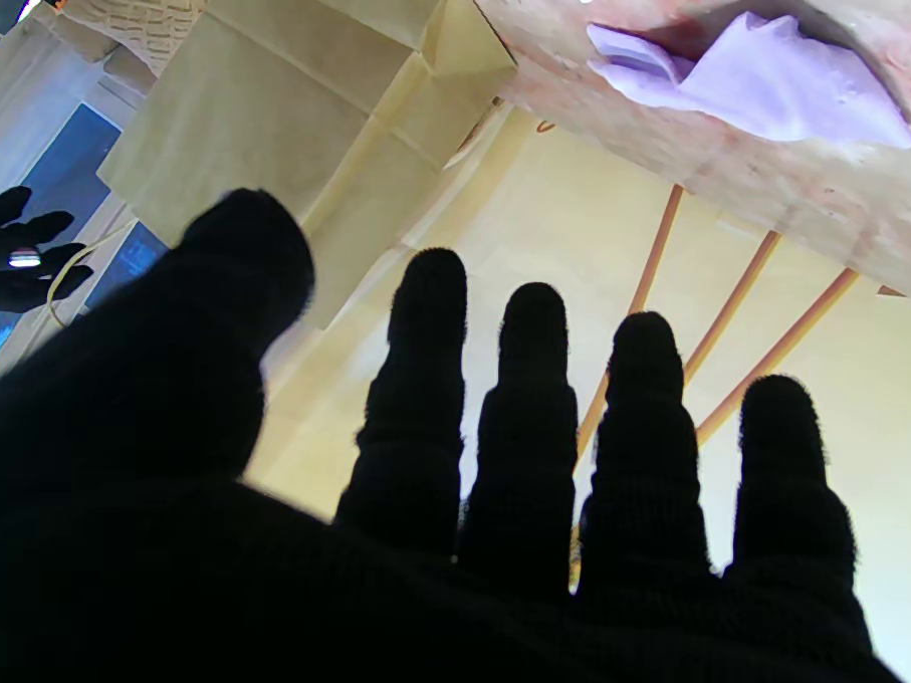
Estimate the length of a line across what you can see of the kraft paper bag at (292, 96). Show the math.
True span ≈ 23.4 cm
Edge pixels: (191, 29), (434, 192)
Apparent span = √((434 − 191)² + (192 − 29)²) = 293 px
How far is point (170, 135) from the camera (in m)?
0.427
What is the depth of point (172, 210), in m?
0.406
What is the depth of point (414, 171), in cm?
44.1
